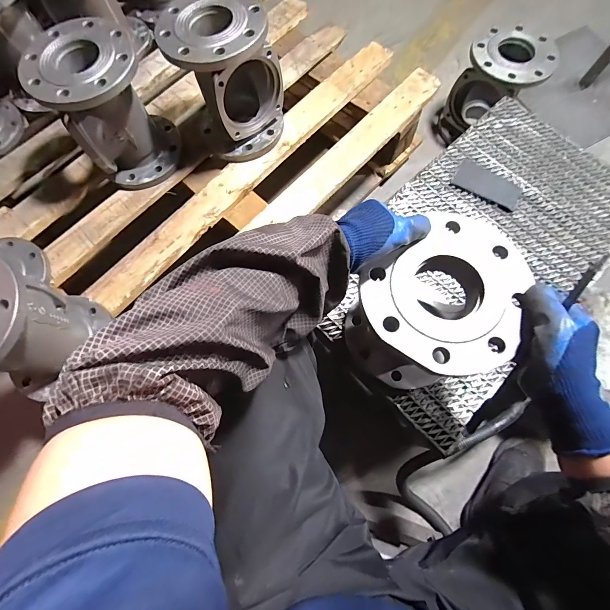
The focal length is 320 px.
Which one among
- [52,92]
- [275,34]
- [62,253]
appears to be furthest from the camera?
[275,34]

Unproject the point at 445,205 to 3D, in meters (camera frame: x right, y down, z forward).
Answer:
(0.292, -0.207, 0.673)

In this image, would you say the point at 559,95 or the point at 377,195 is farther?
the point at 559,95

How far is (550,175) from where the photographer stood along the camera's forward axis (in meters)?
0.687

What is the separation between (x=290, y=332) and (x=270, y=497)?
6.29 inches

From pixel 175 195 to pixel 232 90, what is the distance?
0.850ft

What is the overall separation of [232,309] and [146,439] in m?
0.091

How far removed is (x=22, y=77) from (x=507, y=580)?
965 mm

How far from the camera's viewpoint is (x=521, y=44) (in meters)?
0.743

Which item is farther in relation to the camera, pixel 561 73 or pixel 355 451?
pixel 561 73

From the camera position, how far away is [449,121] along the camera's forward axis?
0.923 meters

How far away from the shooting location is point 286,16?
861 millimetres

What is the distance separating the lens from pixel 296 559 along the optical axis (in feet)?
1.053

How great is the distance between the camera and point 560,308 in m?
0.321

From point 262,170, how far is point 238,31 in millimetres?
245

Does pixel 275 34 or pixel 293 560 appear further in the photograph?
pixel 275 34

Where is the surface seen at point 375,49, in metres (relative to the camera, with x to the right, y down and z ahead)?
(0.181, -0.653, 0.830)

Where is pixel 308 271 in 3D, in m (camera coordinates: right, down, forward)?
(0.003, -0.028, 0.269)

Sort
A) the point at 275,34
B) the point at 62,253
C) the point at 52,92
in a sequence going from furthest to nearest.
the point at 275,34 > the point at 62,253 > the point at 52,92

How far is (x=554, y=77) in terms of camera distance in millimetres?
1048

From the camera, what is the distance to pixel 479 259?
39.4cm

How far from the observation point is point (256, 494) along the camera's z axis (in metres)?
0.311

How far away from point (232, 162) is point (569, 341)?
27.62 inches
